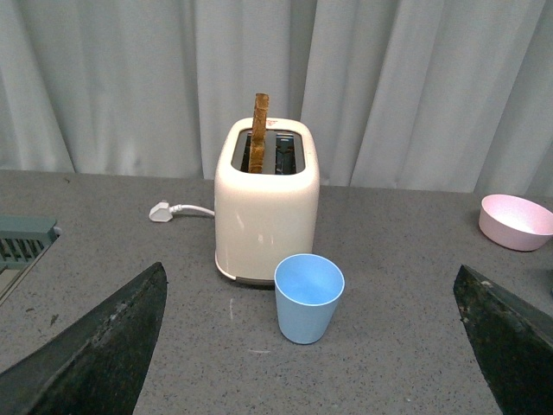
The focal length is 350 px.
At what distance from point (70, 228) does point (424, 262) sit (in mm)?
571

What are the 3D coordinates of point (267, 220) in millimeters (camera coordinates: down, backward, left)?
(10, -403, 10)

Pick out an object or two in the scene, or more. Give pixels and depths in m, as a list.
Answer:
- cream toaster (265, 203): 0.391 m

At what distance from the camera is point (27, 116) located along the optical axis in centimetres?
64.1

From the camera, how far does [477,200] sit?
2.302 ft

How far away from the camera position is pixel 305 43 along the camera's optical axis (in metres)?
0.591

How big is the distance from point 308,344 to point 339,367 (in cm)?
4.2

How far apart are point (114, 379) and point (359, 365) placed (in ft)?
1.187

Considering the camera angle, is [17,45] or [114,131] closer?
[17,45]

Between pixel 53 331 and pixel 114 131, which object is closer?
pixel 53 331

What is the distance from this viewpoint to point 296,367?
1.236 ft

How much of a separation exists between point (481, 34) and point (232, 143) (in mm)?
444

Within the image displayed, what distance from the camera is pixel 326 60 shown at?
1.906 feet

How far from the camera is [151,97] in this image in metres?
0.624

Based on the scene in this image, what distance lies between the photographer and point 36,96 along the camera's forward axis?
618 millimetres

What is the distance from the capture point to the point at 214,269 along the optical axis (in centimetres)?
49.6

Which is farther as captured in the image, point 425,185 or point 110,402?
point 425,185

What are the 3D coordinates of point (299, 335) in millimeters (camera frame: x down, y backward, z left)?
(136, -383, -26)
